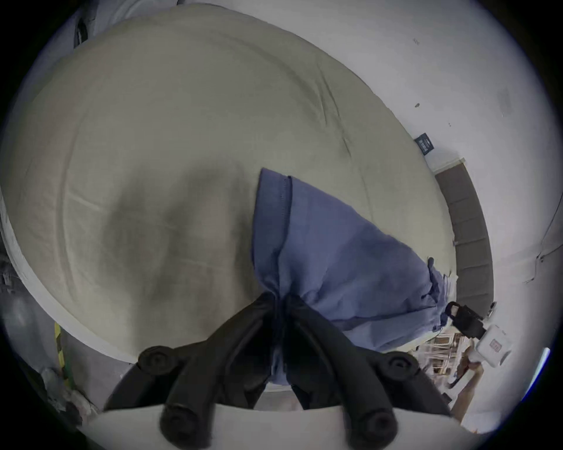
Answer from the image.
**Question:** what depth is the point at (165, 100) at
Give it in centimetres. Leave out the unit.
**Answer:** 10.2

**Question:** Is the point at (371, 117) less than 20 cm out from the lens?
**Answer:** no

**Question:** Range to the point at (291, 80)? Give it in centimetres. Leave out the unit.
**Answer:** 19.6

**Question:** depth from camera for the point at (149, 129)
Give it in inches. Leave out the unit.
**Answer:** 3.7

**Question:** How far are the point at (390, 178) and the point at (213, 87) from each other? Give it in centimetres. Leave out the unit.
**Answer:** 32.7

